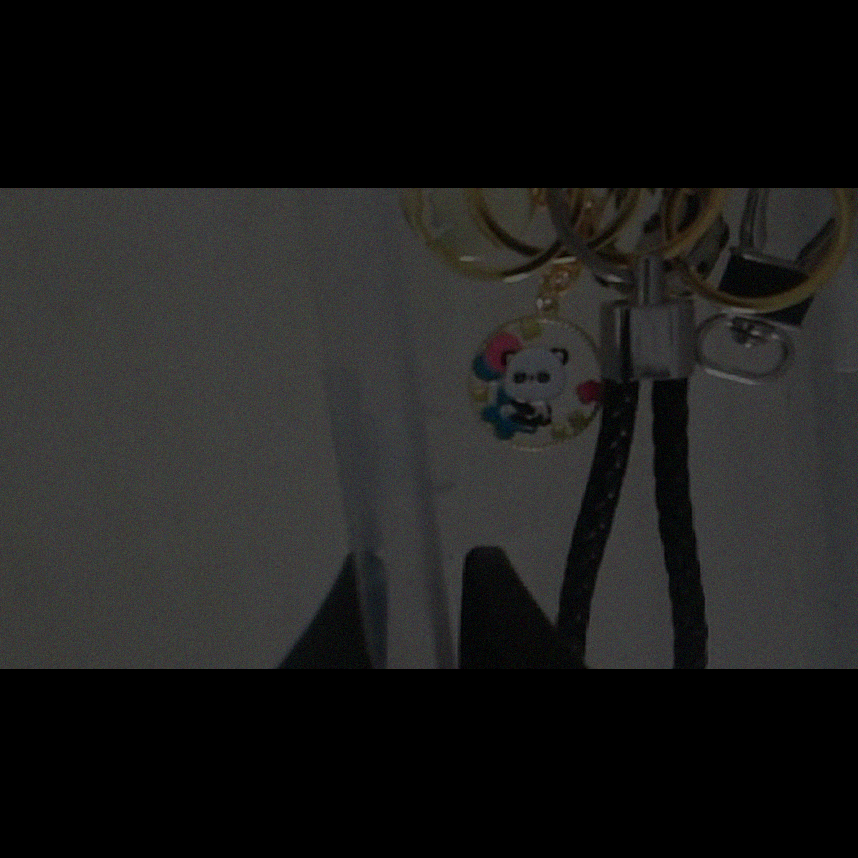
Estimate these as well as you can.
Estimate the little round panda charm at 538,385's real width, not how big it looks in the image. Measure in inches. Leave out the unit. 0.9
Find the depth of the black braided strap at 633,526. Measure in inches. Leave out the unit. 9.5
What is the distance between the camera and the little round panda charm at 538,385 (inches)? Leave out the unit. 5.7
